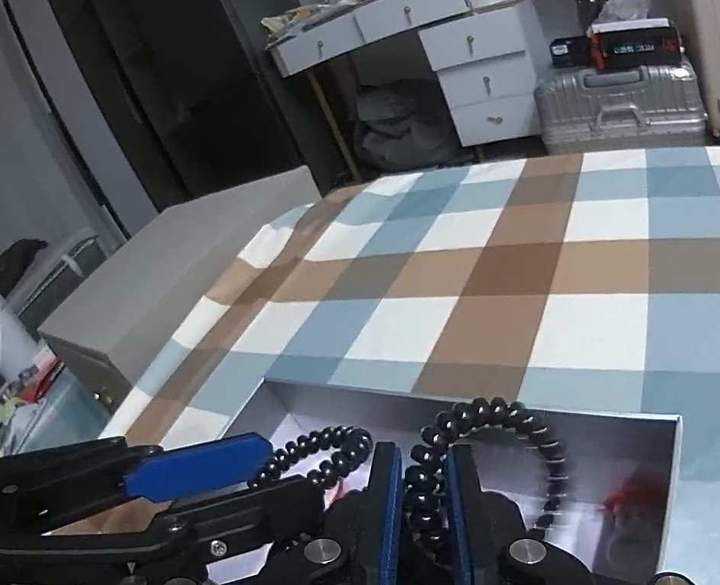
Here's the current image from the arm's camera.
In this picture, how far from the camera is the surface at <513, 554>? around 7.0 cm
Please report the distance between the lens and the surface at <384, 380>. around 28.4 cm
Relative to the camera, is the surface at <652, 248> nearer than the surface at <89, 466>? nope
Let me know the depth of the surface at <63, 290>. around 147.7 cm
Q: distance between the surface at <63, 290> and the surface at <384, 380>? around 162.5 cm
Compared with the surface at <460, 14>, is the surface at <87, 557> farther from the camera? nope
